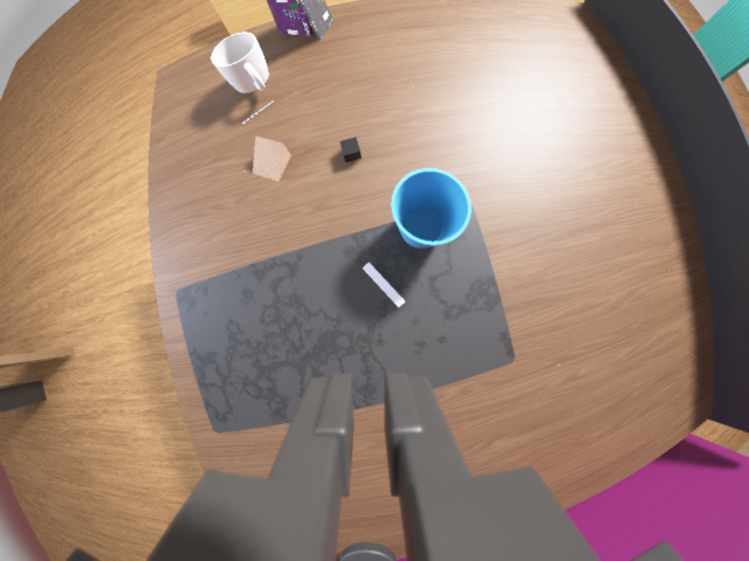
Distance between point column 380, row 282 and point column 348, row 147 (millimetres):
178
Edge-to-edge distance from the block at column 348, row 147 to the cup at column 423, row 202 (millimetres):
93
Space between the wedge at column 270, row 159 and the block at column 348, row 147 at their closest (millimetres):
72
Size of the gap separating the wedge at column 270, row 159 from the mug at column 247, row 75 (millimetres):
85
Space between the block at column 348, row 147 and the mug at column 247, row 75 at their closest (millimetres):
151
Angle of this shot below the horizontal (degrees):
86
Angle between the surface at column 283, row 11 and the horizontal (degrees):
90
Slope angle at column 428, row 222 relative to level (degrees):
0
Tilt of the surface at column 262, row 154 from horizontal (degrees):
43
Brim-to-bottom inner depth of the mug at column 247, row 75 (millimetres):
73
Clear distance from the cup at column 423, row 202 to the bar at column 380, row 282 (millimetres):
51
